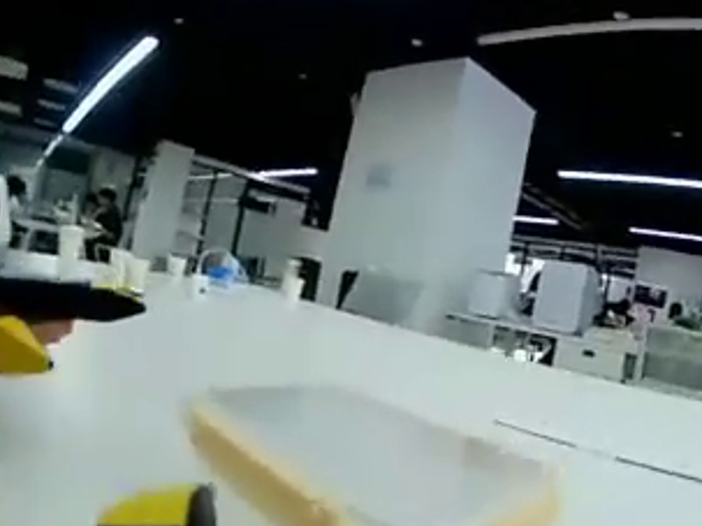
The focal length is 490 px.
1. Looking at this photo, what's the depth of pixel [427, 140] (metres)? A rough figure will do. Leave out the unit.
3.39
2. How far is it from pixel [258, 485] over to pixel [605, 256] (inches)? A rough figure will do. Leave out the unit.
226
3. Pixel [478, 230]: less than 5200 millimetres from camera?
yes
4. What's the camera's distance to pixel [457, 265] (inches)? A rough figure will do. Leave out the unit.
134
